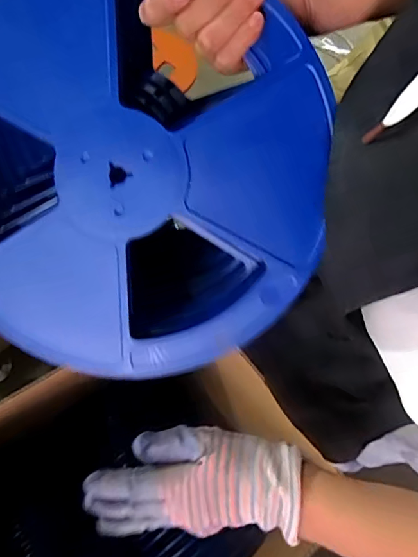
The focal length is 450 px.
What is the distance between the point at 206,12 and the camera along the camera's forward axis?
28.7cm

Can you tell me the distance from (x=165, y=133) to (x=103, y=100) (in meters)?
0.055

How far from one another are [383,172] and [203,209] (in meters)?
0.134

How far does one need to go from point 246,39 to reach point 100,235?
6.96 inches

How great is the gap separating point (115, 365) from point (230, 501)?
131 mm

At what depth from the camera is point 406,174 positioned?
237mm

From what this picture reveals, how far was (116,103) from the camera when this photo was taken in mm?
311

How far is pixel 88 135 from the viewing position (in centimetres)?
31.8

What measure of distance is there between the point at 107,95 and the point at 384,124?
0.190 metres

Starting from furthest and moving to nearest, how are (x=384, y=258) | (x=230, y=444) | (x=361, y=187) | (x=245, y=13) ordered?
1. (x=230, y=444)
2. (x=245, y=13)
3. (x=361, y=187)
4. (x=384, y=258)

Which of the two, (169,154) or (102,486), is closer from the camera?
(169,154)

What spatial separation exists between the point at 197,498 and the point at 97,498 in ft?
0.277

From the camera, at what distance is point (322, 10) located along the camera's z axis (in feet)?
1.077

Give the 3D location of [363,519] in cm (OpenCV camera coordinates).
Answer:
(10.0, 15.9, 33.9)

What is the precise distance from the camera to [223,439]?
14.94 inches

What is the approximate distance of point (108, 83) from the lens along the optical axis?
0.314 metres

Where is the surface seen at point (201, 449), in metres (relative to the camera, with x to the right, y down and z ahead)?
(-0.010, 0.132, 0.372)

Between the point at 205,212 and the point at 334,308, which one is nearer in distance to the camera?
the point at 205,212

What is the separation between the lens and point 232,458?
36.9cm

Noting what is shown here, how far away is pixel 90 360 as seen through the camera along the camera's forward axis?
1.208 ft

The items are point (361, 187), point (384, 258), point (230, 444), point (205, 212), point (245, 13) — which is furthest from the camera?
point (230, 444)

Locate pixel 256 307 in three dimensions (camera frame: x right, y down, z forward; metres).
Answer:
(0.034, 0.020, 0.358)

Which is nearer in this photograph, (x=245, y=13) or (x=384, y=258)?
(x=384, y=258)
